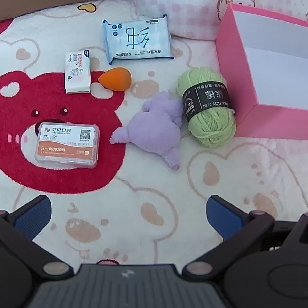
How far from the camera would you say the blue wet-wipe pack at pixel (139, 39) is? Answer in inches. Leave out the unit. 15.4
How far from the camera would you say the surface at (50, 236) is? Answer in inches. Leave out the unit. 11.8
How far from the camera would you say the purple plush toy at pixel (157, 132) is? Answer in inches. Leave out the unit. 13.4
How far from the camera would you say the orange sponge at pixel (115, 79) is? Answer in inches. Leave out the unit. 14.5
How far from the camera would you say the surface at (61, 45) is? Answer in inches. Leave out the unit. 15.7
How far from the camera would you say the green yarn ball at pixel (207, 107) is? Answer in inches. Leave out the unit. 12.5
